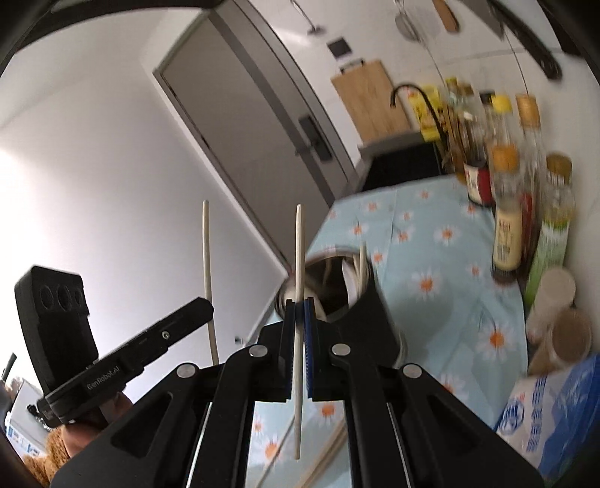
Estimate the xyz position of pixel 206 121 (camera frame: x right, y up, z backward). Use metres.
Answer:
(-0.619, 0.867, -1.298)

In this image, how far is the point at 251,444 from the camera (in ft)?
0.825

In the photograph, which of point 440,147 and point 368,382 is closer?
point 368,382

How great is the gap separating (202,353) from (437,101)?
6.321 feet

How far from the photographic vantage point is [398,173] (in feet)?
3.143

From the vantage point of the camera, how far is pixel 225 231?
1639 millimetres

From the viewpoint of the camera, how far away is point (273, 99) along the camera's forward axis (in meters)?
1.058

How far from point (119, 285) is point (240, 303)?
0.917 metres

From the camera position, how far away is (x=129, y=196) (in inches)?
43.08

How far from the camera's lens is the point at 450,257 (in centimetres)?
34.6

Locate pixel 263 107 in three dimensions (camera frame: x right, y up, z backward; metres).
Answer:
(-0.190, 0.797, -1.113)

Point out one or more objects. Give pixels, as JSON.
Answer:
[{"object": "blue bag", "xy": [551, 409]}]

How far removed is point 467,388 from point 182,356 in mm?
1520

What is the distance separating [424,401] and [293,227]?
1632 millimetres

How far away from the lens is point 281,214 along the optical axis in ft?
5.343

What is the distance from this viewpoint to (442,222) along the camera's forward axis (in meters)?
0.422

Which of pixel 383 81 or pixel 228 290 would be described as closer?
pixel 383 81

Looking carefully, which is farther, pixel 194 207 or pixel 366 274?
pixel 194 207
